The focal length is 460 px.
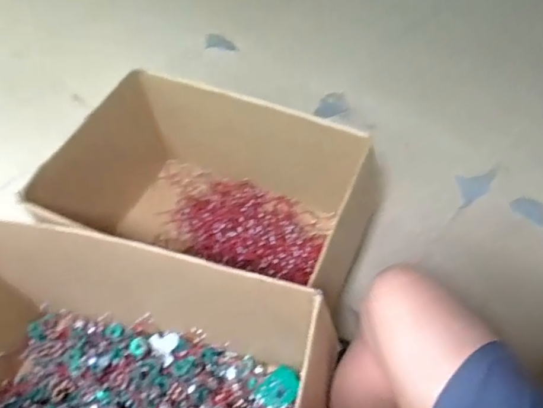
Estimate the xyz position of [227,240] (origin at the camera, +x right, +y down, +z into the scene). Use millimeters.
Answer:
(-108, 90, 1142)

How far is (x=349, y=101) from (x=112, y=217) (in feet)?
2.730

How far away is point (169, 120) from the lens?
1223 mm

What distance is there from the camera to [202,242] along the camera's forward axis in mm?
1160

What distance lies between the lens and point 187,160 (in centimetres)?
131.7

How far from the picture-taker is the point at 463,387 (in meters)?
0.461

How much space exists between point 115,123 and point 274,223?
456 millimetres

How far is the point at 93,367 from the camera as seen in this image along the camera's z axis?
3.179 feet

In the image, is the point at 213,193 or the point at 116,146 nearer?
the point at 116,146

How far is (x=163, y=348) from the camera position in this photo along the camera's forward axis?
0.979 m

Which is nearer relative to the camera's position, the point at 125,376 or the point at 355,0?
the point at 125,376

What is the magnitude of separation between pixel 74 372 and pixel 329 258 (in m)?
0.602

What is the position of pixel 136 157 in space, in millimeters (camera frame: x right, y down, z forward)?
(-347, -120, 1187)

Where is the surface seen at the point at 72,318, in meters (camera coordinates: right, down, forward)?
(-0.449, 0.259, 1.041)

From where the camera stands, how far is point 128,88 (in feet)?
3.575

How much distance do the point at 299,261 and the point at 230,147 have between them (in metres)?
0.369

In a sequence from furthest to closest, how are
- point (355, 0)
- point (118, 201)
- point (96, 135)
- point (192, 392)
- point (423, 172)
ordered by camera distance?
point (355, 0), point (423, 172), point (118, 201), point (96, 135), point (192, 392)

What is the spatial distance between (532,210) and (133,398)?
1.167 metres

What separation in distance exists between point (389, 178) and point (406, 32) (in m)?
0.530

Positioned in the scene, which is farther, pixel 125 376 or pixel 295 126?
pixel 295 126

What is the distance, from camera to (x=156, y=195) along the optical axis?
125.8cm

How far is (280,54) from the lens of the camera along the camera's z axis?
1545mm

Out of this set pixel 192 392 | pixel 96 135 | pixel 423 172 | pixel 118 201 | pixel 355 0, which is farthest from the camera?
pixel 355 0
